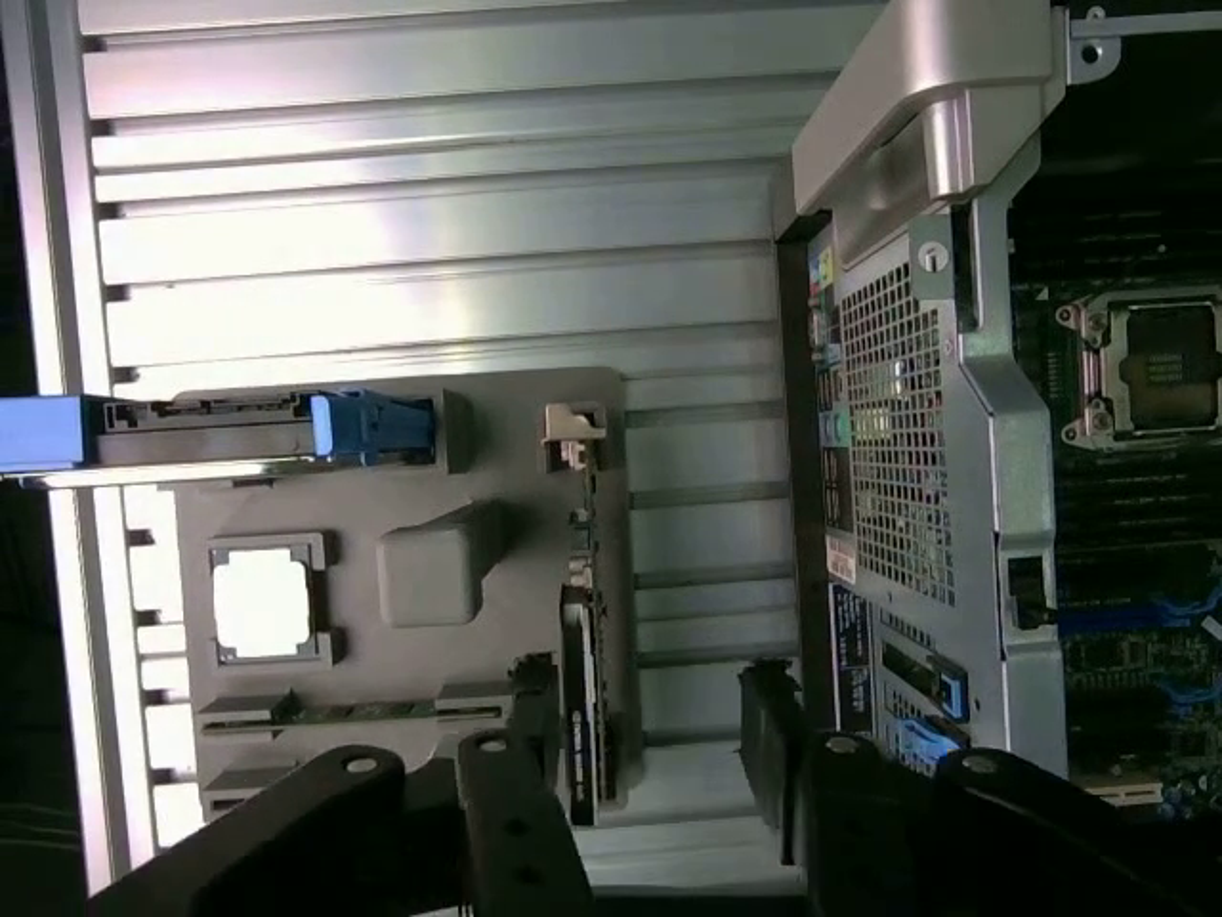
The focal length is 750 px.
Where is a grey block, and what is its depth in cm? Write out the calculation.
Position in the image: (434, 564)
Edge pixels: (438, 519), (444, 626)
Apparent size = √((444 - 438)² + (626 - 519)²) = 107 px
True size ≈ 3.2 cm
Distance = focal length · true size / apparent size = 750 · 3.2 / 107 = 22.4 cm
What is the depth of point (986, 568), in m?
0.210
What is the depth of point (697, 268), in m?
0.365
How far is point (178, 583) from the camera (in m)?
0.369
